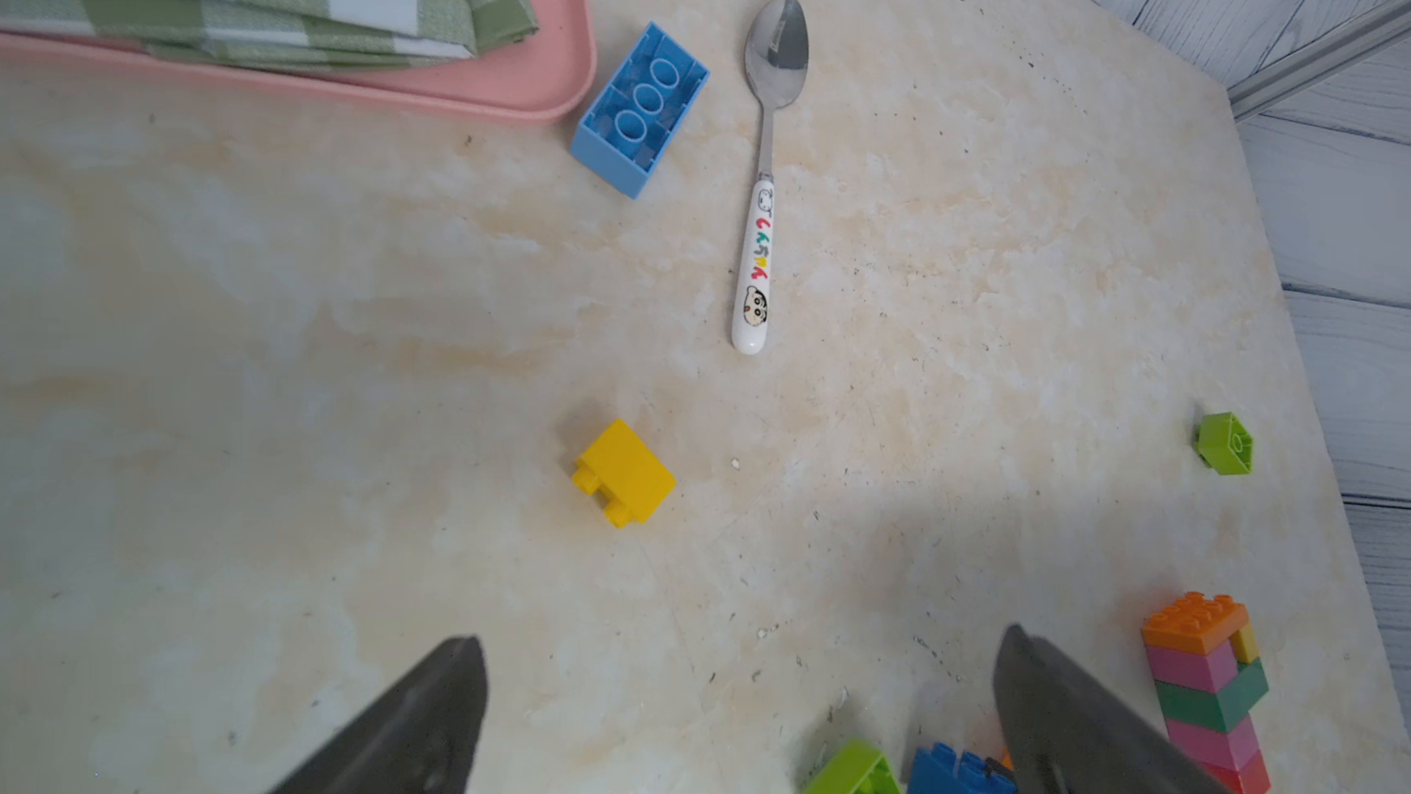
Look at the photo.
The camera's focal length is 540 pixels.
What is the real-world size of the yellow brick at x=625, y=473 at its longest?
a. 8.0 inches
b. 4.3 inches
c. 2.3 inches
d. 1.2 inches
d
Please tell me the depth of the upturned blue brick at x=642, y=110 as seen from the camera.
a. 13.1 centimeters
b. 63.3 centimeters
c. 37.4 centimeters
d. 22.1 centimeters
d
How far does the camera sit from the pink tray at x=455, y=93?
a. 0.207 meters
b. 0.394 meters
a
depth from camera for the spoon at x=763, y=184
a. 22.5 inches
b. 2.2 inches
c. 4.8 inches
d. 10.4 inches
d
